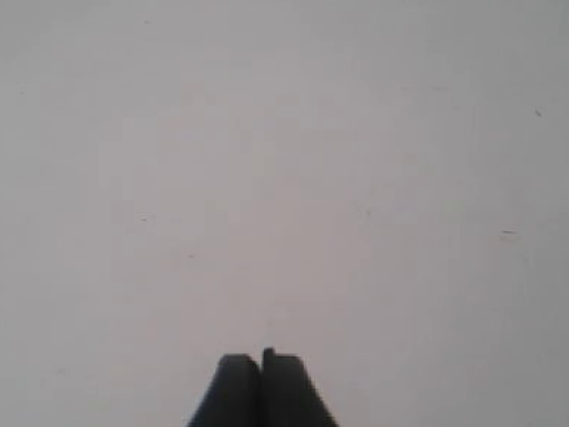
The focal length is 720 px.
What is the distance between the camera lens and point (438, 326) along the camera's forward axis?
0.324 m

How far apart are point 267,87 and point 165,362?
234 millimetres

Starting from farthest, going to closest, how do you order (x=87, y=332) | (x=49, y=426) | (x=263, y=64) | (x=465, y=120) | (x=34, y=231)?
1. (x=263, y=64)
2. (x=465, y=120)
3. (x=34, y=231)
4. (x=87, y=332)
5. (x=49, y=426)

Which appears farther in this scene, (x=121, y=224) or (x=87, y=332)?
(x=121, y=224)

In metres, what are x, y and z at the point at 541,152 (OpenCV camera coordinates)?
(0.145, -0.035, 0.420)

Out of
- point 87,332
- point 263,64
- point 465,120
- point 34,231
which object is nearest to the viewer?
point 87,332

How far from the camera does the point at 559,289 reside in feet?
1.112

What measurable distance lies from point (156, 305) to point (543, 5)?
1.267 ft

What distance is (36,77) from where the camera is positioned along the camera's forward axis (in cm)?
50.6

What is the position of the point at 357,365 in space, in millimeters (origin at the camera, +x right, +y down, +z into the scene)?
(30, 64, 307)

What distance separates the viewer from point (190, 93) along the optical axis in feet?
1.591

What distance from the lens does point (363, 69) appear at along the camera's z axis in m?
0.499

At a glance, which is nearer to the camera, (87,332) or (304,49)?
(87,332)

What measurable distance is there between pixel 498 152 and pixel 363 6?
0.203m

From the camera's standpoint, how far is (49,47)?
538 millimetres

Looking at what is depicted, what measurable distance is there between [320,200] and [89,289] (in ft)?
0.430

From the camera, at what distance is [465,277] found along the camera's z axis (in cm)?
34.6

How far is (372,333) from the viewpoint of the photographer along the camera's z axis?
32.1cm

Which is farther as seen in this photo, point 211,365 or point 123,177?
point 123,177

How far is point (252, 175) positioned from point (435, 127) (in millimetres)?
117

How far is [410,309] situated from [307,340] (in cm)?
5.0

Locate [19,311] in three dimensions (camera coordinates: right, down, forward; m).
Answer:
(-0.125, 0.046, 0.338)

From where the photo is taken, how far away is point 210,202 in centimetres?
39.8
